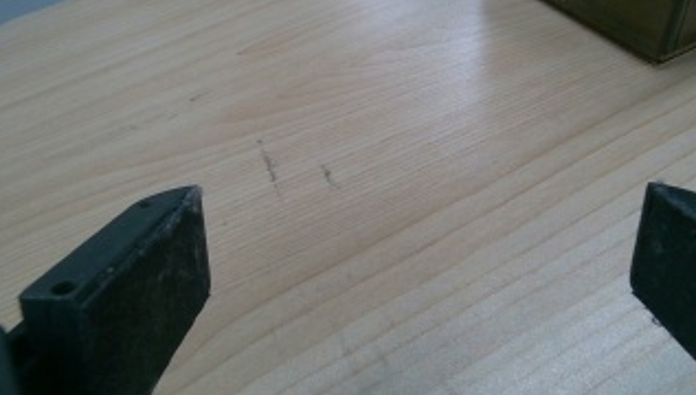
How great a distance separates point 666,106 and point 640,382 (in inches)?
4.49

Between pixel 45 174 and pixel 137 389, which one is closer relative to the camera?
pixel 137 389

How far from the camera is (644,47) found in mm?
196

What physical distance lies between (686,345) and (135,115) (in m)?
0.249

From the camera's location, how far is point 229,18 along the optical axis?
300 millimetres

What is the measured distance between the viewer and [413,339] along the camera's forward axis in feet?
0.471

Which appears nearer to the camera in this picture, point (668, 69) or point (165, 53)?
point (668, 69)

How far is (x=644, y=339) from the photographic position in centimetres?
12.9

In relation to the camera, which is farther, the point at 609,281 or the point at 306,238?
the point at 306,238

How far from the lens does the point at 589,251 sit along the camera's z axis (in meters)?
0.149

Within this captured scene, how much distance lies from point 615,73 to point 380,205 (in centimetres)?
11.9

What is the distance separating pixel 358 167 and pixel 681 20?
0.465 ft

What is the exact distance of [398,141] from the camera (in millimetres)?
198

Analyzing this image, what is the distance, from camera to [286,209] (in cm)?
18.7

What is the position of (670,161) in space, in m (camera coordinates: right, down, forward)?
(0.116, -0.013, 0.165)

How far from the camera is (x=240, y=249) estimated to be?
0.178 metres

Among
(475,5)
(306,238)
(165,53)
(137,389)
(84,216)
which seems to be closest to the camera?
(137,389)

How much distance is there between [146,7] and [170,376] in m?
0.281

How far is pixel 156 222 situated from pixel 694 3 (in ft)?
0.685

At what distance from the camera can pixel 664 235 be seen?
84 millimetres

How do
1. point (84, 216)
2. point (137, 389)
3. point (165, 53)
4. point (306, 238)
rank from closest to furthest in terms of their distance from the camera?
point (137, 389) → point (306, 238) → point (84, 216) → point (165, 53)

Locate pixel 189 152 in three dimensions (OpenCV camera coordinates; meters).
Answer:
(-0.073, -0.021, 0.221)

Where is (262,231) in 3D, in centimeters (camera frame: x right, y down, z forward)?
(-3.2, 1.3, 18.2)
